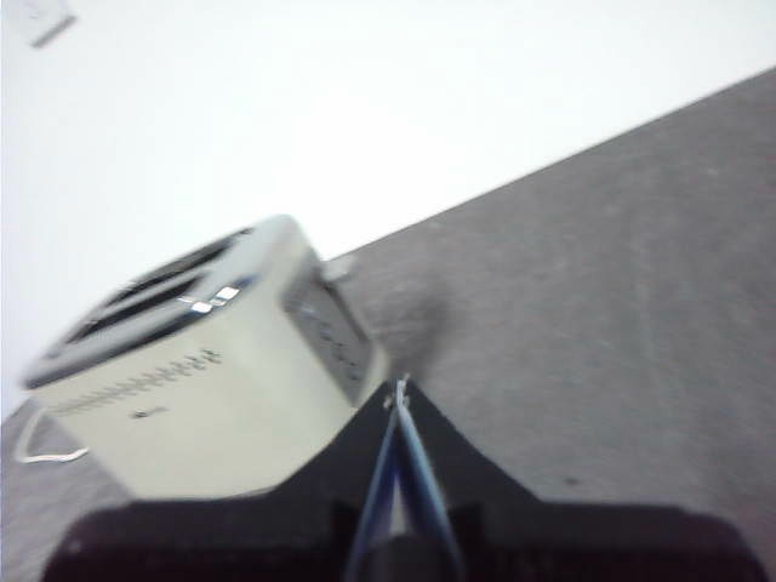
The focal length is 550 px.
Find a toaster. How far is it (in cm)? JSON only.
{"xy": [222, 369], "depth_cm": 36.7}
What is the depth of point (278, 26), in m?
0.71
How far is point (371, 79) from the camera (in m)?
0.73
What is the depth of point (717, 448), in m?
0.30
